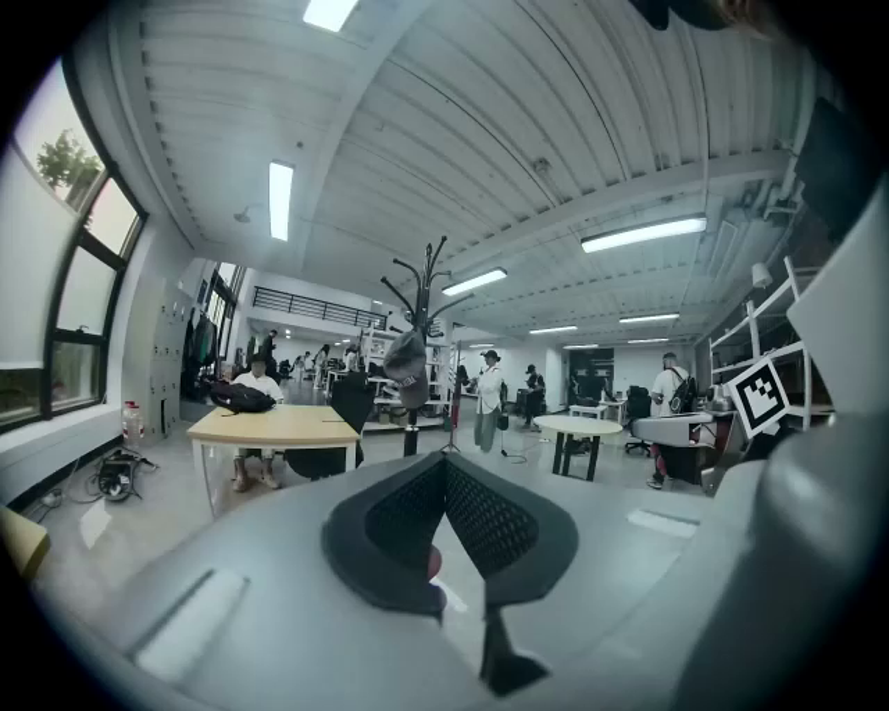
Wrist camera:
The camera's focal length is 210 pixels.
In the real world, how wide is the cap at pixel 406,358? Around 0.135 meters across.
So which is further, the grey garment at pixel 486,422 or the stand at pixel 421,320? The grey garment is the farther one.
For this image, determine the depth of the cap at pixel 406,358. Depth: 0.720 meters.
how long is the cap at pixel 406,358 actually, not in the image Approximately 0.274 meters.
